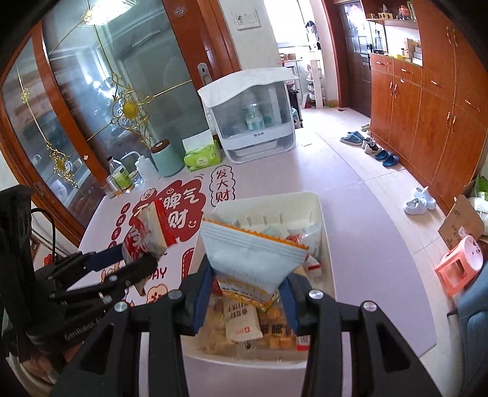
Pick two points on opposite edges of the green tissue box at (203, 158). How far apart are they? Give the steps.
True span ≈ 7.6 cm
Edges: (199, 148), (207, 167)
Span in pixels = sqrt((207 - 199)^2 + (167 - 148)^2) = 21 px
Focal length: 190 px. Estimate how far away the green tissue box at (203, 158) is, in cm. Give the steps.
Depth = focal length * true span / span in pixels = 190 * 7.6 / 21 = 68.8 cm
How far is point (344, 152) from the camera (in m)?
1.67
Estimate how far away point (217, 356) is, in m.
0.24
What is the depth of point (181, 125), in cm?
69.8
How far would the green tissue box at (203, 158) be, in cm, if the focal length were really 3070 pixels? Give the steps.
Depth = focal length * true span / span in pixels = 3070 * 7.6 / 21 = 1111.0 cm
